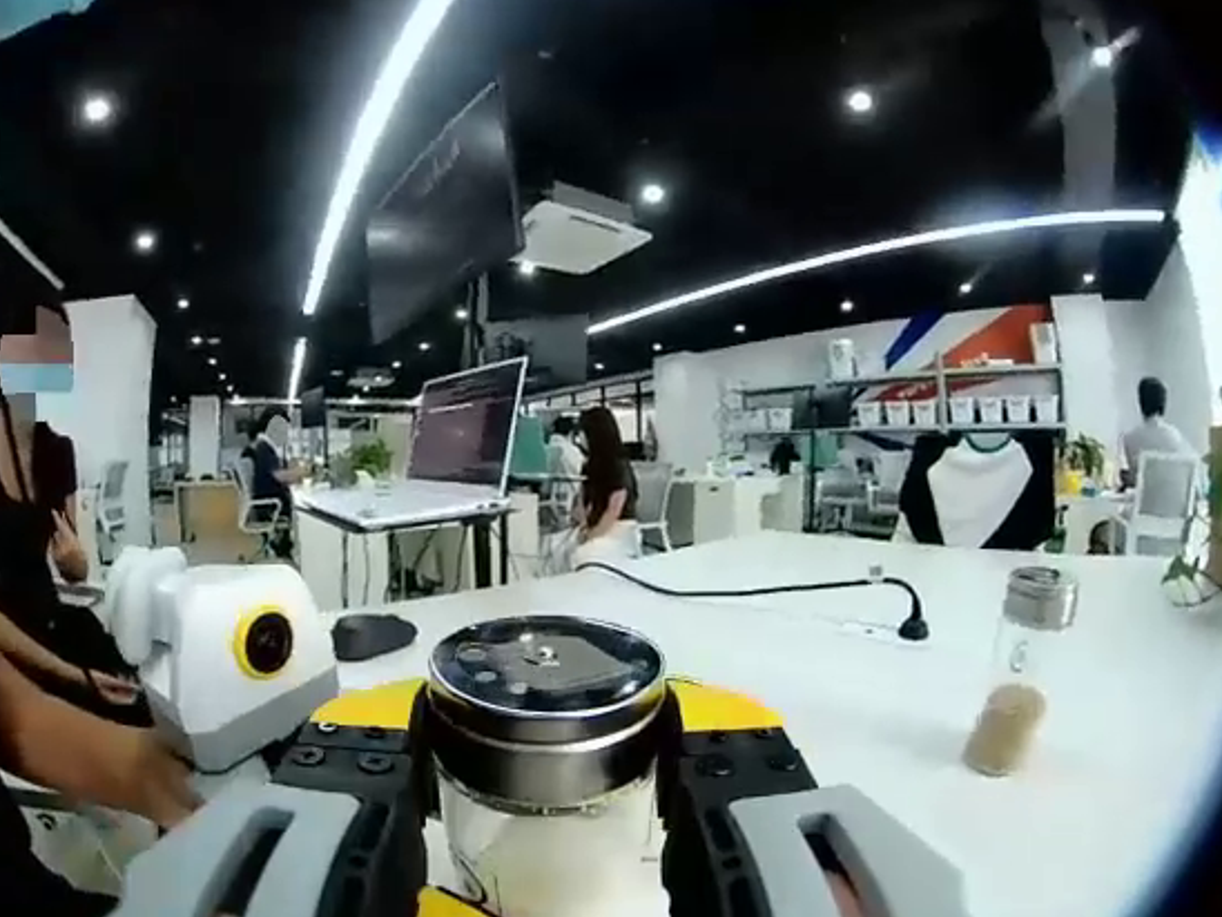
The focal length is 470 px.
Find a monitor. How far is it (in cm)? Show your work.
Position in the image: (464, 425)
Edge pixels: (456, 481), (474, 369)
Apparent size = √((474 − 456)² + (481 − 369)²) = 113 px
Real size ≈ 22.0 cm
Distance = focal length × real size ÷ apparent size = 470 × 22.0 ÷ 113 = 91.5 cm
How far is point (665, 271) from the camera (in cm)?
431.5
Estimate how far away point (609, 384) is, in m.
5.993
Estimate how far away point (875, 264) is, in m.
3.520
